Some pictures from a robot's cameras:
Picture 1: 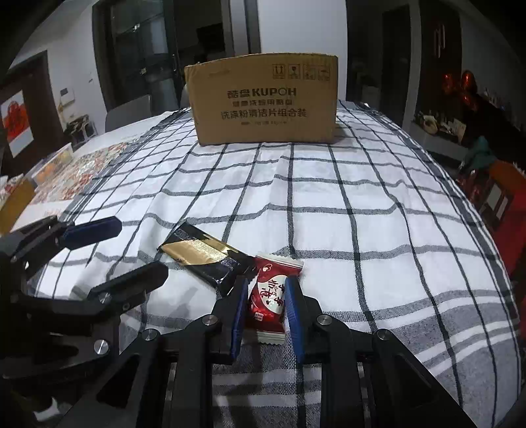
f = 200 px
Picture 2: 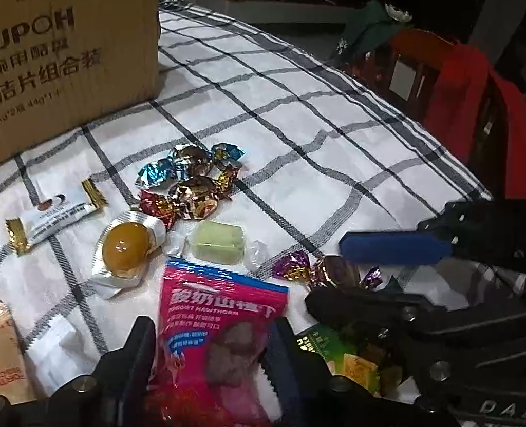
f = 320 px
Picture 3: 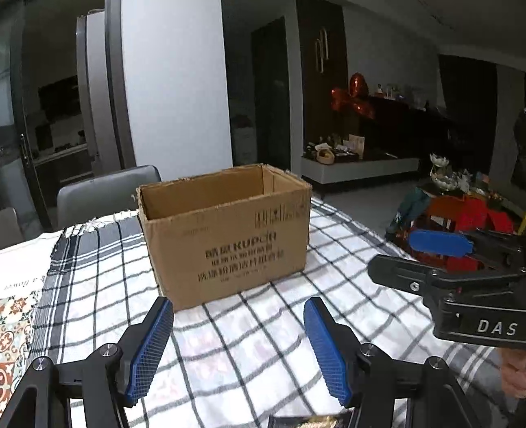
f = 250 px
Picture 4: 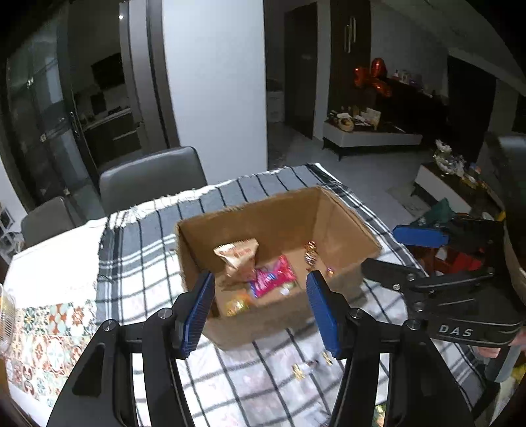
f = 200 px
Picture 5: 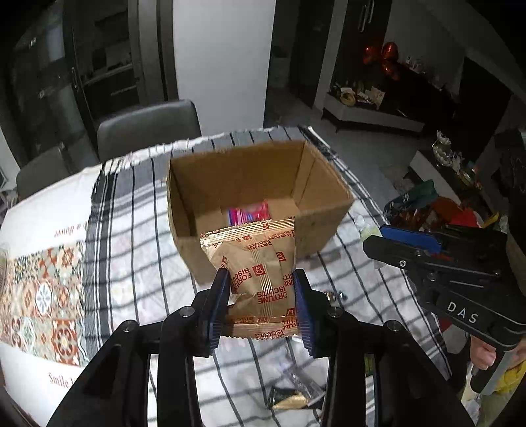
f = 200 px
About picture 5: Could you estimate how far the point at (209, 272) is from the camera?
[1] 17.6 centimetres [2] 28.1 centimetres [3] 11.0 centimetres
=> 2
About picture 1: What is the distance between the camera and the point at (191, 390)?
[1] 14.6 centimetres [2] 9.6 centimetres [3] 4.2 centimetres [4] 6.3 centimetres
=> 3
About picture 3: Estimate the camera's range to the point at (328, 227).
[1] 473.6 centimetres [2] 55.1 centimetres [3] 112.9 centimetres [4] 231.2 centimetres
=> 2
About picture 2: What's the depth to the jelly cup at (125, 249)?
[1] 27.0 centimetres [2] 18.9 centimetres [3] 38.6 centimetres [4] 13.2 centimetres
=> 4
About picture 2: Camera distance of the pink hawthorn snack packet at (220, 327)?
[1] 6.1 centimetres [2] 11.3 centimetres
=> 2
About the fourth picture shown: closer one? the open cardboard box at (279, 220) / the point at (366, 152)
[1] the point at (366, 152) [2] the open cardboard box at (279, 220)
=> 2
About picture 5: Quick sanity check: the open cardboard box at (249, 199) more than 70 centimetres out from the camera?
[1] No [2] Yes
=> 1
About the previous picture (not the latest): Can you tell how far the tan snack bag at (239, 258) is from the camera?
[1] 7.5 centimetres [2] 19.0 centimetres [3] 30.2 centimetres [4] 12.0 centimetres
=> 3
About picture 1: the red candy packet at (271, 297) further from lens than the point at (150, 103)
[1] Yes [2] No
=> 2
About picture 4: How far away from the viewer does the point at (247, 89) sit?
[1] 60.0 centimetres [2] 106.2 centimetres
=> 2
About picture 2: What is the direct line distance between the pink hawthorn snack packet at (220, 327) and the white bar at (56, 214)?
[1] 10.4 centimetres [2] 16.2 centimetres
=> 1
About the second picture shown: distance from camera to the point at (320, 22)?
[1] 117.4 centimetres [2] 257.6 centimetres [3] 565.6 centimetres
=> 2
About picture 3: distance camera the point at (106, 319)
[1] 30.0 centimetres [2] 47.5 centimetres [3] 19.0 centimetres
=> 1
